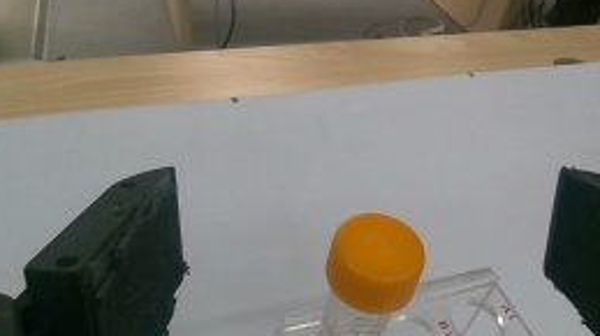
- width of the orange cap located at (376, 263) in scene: 0.019 metres
